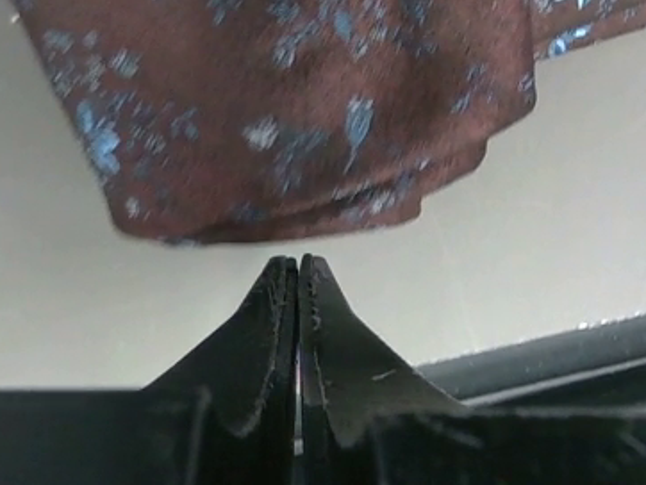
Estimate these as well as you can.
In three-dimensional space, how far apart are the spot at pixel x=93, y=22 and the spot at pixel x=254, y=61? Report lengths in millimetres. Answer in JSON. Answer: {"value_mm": 23}
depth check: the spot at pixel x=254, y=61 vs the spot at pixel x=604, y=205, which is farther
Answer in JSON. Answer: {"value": "spot at pixel x=604, y=205"}
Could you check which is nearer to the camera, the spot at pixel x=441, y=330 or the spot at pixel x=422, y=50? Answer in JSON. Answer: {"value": "spot at pixel x=422, y=50"}
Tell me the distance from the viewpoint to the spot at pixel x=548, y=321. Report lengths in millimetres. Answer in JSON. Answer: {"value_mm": 210}
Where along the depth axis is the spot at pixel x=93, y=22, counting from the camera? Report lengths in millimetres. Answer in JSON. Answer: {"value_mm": 93}
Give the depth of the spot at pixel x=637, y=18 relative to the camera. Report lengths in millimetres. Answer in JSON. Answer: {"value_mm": 151}
